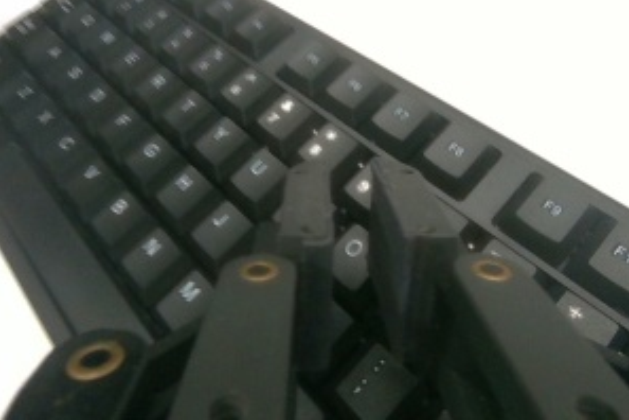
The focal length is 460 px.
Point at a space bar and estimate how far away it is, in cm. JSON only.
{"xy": [79, 298], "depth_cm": 12.9}
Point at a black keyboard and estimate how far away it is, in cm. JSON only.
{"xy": [126, 119], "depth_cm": 15.7}
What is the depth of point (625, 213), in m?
0.11
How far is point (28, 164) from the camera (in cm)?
15.9
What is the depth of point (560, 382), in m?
0.05
